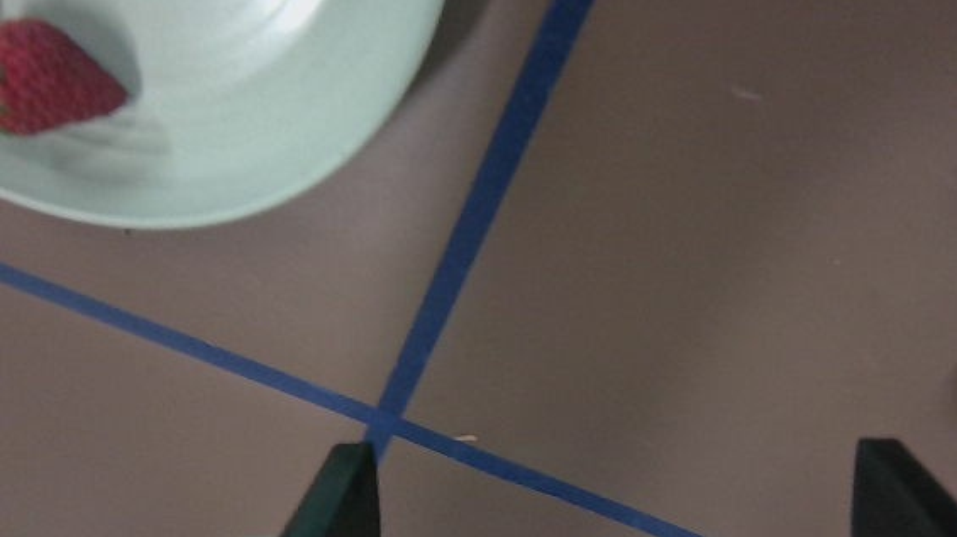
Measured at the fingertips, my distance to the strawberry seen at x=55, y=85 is 17 centimeters.
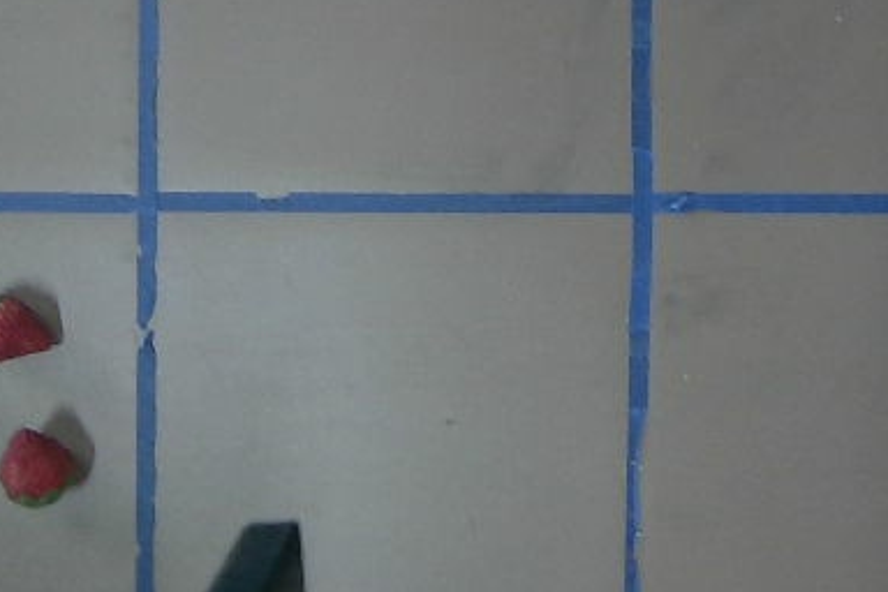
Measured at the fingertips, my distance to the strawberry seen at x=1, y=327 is 44 centimeters.
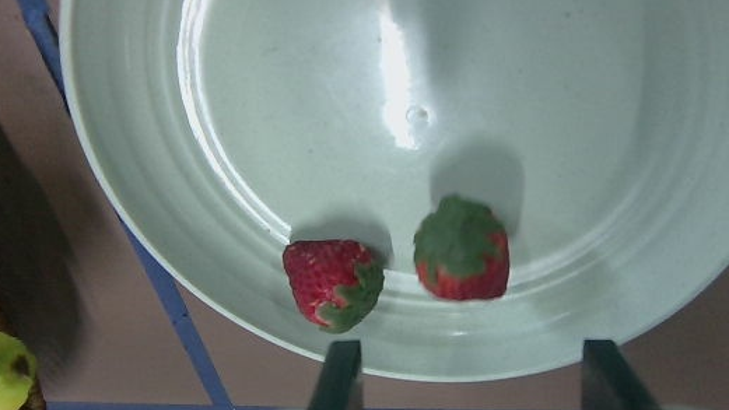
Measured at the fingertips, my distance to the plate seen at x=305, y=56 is 10 centimeters.
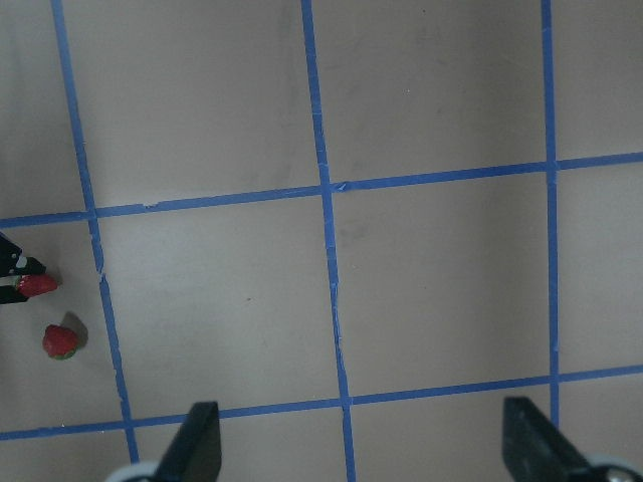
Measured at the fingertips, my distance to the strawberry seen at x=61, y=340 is 43 centimeters.
